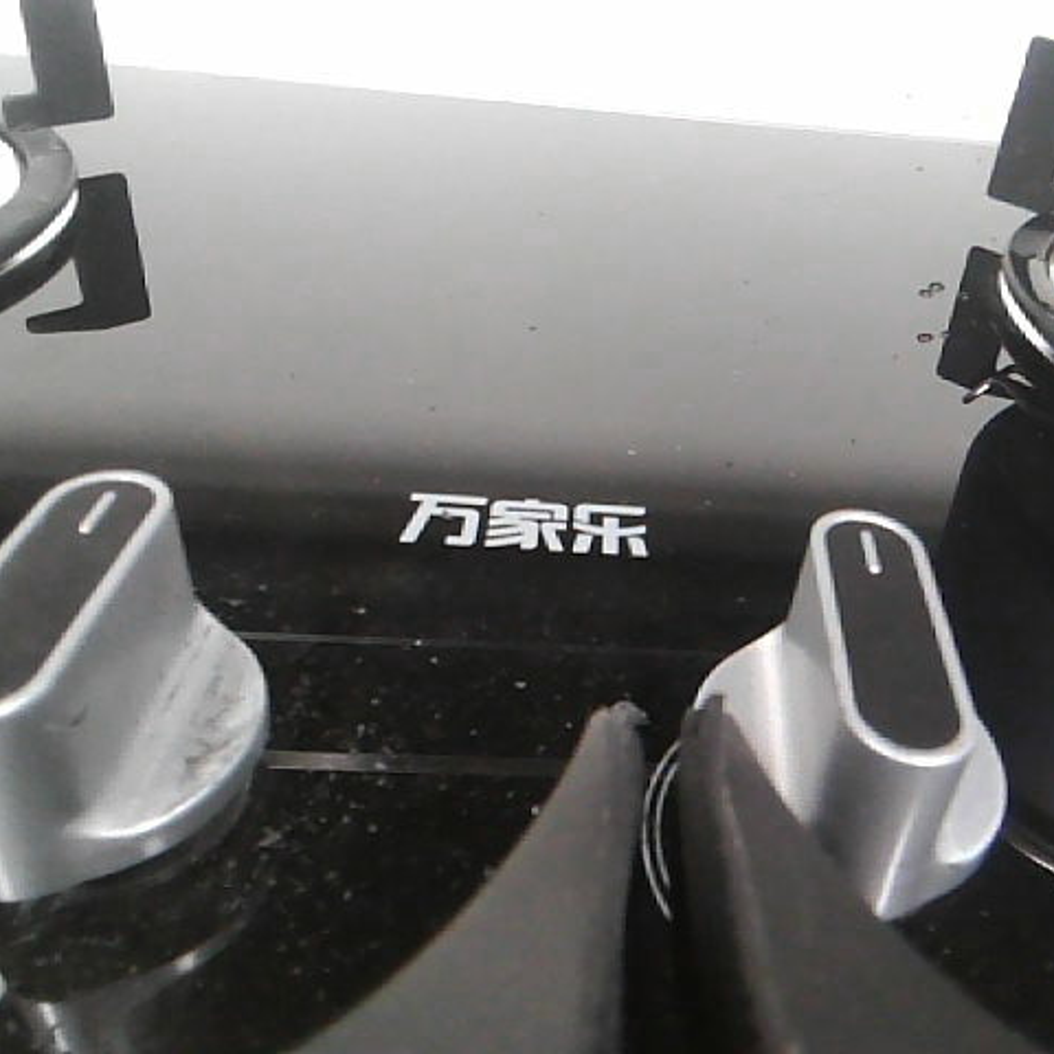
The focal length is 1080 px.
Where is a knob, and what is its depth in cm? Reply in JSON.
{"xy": [115, 708], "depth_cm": 11.7}
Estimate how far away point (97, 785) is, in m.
0.11
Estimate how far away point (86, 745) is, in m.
0.11
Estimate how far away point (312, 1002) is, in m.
0.12
